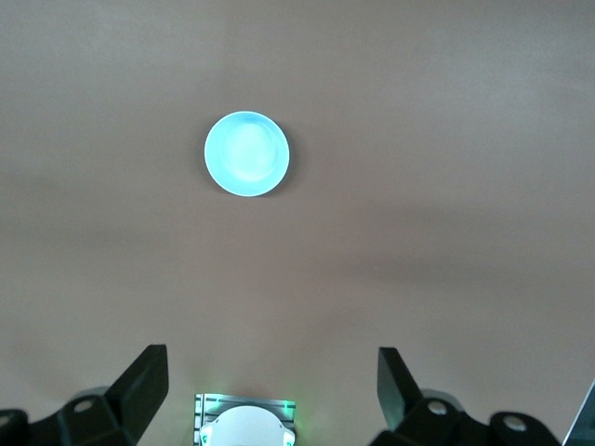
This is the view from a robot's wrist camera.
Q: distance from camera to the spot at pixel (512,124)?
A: 54.7 cm
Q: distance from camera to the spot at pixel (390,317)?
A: 64.4 cm
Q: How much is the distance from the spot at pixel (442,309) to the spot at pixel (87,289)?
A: 62.3 cm
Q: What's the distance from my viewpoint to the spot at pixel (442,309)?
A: 64.1 cm
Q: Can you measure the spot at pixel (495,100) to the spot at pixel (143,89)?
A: 52.1 cm
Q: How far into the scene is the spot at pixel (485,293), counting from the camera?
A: 63.3 cm
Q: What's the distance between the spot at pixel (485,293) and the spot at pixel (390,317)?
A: 17.2 cm
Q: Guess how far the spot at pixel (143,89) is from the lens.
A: 52.0 cm
